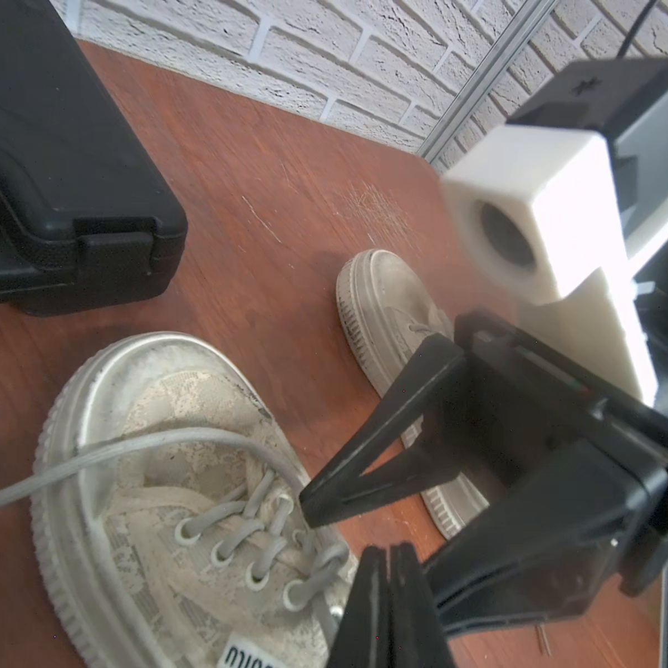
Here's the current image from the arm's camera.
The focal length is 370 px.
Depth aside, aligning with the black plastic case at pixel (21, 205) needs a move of 15 centimeters to the left and 7 centimeters up.
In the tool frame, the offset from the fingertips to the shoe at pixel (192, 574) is 7 centimeters to the left, 4 centimeters down and 2 centimeters forward.
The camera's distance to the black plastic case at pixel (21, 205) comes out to 15 centimeters.
